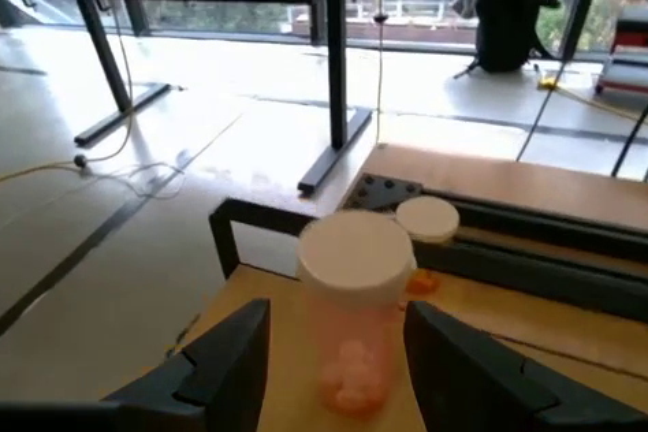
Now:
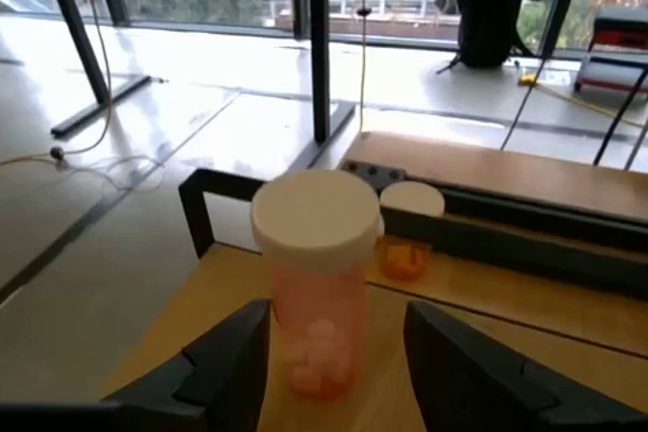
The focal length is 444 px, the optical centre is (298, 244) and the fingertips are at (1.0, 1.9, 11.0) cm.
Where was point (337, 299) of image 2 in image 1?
[373, 331]
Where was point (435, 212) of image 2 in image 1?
[449, 229]
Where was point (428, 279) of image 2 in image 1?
[442, 293]
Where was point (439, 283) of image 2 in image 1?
[453, 297]
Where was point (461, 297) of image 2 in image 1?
[475, 312]
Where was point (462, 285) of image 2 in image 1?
[476, 300]
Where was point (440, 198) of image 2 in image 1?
[455, 215]
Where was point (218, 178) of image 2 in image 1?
[245, 207]
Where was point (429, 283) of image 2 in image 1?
[443, 296]
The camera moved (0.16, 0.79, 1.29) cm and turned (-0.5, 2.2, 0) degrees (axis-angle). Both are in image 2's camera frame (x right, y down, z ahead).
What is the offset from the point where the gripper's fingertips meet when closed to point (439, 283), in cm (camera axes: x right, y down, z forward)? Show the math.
Same point in image 1: (453, 297)
Lens distortion: small
Corrected for the turn = (453, 297) rotated by (0.5, -2.2, 0) degrees = (434, 292)
Disparity in y = 292 − 283 = 9 px, too small to triangulate
Depth ≈ 34.7 cm
Right of the camera = (x − centre x) × depth ÷ focal length = (439 − 298) × 34.7 ÷ 444 = 11.0 cm
Down from the camera = (y − centre y) × depth ÷ focal length = (283 − 244) × 34.7 ÷ 444 = 3.0 cm
From the fingertips = (right, down, depth) − fingertips = (11.0, 3.0, 34.7) − (1.0, 1.9, 11.0) = (10.0, 1.1, 23.7) cm
Between the fingers? no
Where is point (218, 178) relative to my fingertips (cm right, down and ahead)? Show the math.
Same point in image 1: (245, 207)
Lens distortion: small
Corrected for the turn = (245, 207) rotated by (0.5, -2.2, 0) degrees = (228, 203)
Disparity in y = 203 − 178 = 25 px
Pixels from centre = 203 − 244 = -41 px
Depth = (focal length × move down − pixels from centre × move ahead) ÷ disparity = (444 × 0.79 − (-41) × 1.29) ÷ 25 = (350.76 − (-52.89)) ÷ 25 = 403.65 ÷ 25 = 16.1 cm
Right of the camera = (x − centre x) × depth ÷ focal length = (218 − 298) × 16.1 ÷ 444 = -2.9 cm
Down from the camera = (y − centre y) × depth ÷ focal length = (178 − 244) × 16.1 ÷ 444 = -2.4 cm
From the fingertips = (right, down, depth) − fingertips = (-2.9, -2.4, 16.1) − (1.0, 1.9, 11.0) = (-3.9, -4.3, 5.1) cm
Between the fingers? no
